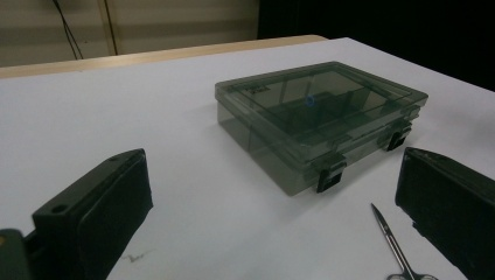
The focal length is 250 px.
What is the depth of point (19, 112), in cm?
26.3
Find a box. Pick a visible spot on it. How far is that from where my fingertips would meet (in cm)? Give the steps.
Where the fingertips would meet: at (269, 156), depth ≈ 11.4 cm
Box: at (312, 116), depth ≈ 28.1 cm
Ahead = object depth − fingertip depth = 28.1 − 11.4 = 16.7 cm
Right of the fingertips ≈ 6.2 cm
Down from the fingertips ≈ -3.4 cm
Distance = √(ahead² + right² + down²) = √(16.7² + 6.2² + (-3.4)²) = 18.1 cm
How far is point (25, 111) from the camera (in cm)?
26.5
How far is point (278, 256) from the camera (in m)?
0.174
